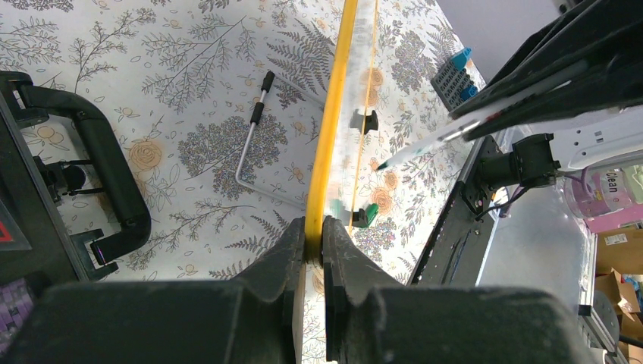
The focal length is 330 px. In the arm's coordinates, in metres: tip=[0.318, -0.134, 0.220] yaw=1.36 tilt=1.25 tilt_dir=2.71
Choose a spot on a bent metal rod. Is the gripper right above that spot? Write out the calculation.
Bent metal rod: at (243, 158)
Spot straight below the gripper: (200, 258)
Offset right in the picture ≈ 0.033 m
Offset up in the picture ≈ 0.111 m
Picture right, in the arm's axes = (cos(yaw), sin(yaw)) = (cos(1.36), sin(1.36)) = (0.209, 0.978)
Picture up, in the arm's axes = (-sin(yaw), cos(yaw)) = (-0.978, 0.209)
Move = offset right * picture right + offset up * picture up = 0.033 * (0.209, 0.978) + 0.111 * (-0.978, 0.209) = (-0.102, 0.055) m
Goal = tip + move = (0.318, -0.134) + (-0.102, 0.055) = (0.216, -0.079) m
Distance to move = sqrt((-0.102)^2 + 0.055^2) = 0.116 m
Lined up (within 0.02 m)? 0.116 >= 0.02, so no
